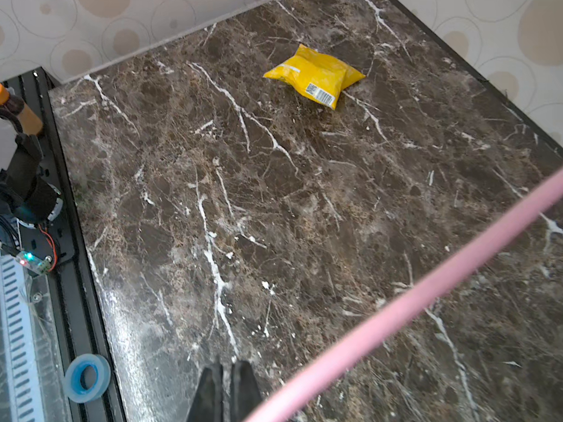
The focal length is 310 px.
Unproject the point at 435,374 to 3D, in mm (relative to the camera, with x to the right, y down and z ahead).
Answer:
(173, 179, 407)

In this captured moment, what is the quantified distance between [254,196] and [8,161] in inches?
12.66

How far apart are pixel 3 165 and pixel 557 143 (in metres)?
0.792

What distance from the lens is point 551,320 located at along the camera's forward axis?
44.7cm

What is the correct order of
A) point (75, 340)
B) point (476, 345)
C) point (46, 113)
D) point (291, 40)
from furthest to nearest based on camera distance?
point (291, 40)
point (46, 113)
point (476, 345)
point (75, 340)

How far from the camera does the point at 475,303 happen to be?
0.445 meters

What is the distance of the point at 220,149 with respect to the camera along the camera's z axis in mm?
505

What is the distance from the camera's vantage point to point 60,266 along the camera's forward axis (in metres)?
0.404

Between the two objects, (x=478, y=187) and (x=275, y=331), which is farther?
(x=478, y=187)

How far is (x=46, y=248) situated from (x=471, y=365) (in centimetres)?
57.0

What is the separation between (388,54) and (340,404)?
0.553m

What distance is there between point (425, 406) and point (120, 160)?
1.717 ft

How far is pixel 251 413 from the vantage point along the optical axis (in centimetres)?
7.2

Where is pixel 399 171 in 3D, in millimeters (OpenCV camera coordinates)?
(174, -57, 515)

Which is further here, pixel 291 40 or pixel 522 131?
pixel 291 40

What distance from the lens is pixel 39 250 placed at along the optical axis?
0.400 m

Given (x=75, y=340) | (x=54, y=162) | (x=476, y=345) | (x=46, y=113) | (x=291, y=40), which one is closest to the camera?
(x=75, y=340)

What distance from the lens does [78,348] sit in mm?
369

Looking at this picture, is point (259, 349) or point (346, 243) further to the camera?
point (346, 243)

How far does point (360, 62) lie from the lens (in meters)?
0.604

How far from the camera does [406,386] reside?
398 millimetres

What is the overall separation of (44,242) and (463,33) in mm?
795

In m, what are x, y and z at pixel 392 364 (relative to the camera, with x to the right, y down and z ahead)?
(0.127, 0.171, 0.406)
